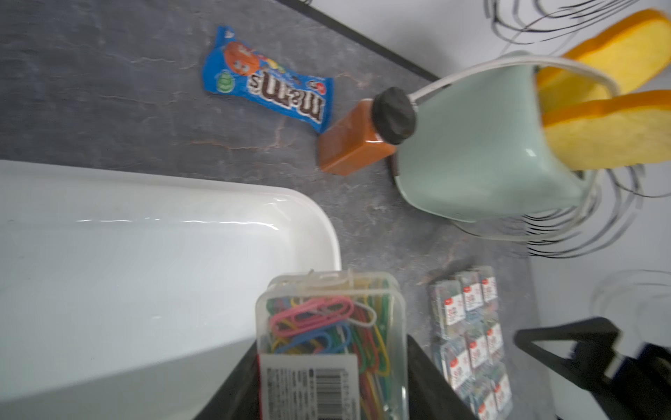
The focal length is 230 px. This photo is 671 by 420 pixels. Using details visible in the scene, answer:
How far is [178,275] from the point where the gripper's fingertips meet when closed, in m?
0.147

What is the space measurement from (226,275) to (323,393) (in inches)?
6.22

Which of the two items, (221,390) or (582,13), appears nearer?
(221,390)

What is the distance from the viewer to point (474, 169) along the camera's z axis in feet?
0.801

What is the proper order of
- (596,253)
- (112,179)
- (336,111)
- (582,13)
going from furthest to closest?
(596,253), (582,13), (336,111), (112,179)

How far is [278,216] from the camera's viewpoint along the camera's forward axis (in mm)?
221

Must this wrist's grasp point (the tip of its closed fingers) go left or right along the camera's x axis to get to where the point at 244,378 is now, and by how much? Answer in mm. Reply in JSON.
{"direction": "left", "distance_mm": 27}

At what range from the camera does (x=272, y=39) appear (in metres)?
0.258

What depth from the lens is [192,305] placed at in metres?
0.183

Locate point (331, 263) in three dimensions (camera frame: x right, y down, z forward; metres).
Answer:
(-0.002, 0.039, 0.191)

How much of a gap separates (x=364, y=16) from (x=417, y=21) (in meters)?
0.088

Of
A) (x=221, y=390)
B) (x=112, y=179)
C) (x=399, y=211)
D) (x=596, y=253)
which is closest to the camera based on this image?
(x=221, y=390)

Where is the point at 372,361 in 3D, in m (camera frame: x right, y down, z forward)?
(0.012, 0.041, 0.069)

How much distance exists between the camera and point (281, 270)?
22.6 centimetres

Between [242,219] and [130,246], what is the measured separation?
7.9 centimetres

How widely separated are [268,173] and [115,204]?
117 millimetres

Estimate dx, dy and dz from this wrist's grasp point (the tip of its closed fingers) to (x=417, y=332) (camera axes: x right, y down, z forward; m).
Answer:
(0.116, 0.104, 0.228)

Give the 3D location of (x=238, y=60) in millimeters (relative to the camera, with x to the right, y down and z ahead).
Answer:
(-86, -130, 214)

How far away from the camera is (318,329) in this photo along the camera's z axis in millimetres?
70

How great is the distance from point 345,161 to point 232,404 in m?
0.205

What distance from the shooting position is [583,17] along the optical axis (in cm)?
39.5

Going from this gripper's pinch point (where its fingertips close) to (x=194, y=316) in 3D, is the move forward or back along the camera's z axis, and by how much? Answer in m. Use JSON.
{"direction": "forward", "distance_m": 0.088}

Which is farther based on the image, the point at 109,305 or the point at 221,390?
the point at 109,305

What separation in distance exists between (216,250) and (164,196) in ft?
0.195

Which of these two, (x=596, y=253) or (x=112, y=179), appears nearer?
(x=112, y=179)

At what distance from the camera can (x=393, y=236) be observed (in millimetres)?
323

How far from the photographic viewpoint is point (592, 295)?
0.528 m
